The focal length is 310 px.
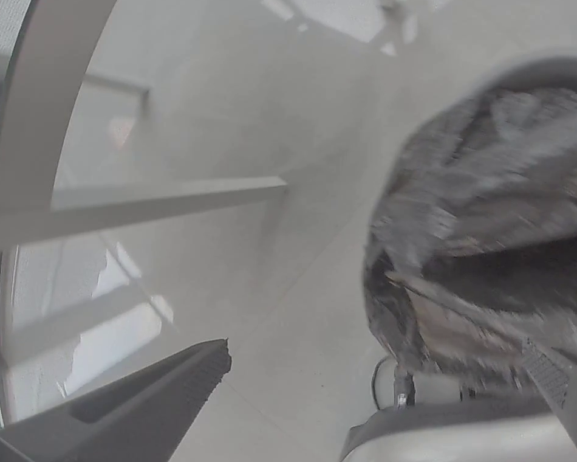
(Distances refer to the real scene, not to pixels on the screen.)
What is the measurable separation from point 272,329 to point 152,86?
51.6cm

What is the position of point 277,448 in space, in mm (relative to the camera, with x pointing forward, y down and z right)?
(631, 472, -43)

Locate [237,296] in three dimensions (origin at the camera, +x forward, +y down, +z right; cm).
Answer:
(58.0, 11.9, -9.4)

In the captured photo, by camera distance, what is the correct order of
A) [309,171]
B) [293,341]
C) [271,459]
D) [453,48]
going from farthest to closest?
[271,459] > [293,341] > [309,171] > [453,48]

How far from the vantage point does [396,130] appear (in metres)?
0.408

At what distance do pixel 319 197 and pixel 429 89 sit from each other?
22.6cm

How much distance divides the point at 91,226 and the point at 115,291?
0.598 meters

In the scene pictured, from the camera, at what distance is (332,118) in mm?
444

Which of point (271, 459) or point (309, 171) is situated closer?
point (309, 171)

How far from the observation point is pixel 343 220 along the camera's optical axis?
0.467 meters

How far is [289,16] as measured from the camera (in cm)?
44.1

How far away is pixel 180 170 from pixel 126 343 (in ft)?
1.554

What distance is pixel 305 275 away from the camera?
1.681ft

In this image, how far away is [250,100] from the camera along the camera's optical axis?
496 mm

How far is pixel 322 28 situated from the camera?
42.2 centimetres

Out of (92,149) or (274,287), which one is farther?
(92,149)

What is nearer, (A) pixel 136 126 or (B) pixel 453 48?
(B) pixel 453 48

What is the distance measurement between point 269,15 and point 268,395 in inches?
27.19

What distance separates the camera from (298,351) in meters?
0.550

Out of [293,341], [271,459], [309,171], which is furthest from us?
[271,459]

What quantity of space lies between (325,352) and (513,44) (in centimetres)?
56.7

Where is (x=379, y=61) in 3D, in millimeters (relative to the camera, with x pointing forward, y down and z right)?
(398, -244, 123)

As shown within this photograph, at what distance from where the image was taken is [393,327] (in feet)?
0.552
